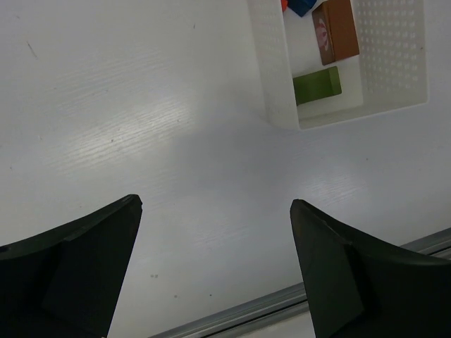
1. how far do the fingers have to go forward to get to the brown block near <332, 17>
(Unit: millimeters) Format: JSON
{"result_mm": 219}
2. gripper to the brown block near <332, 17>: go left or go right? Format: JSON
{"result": "right"}
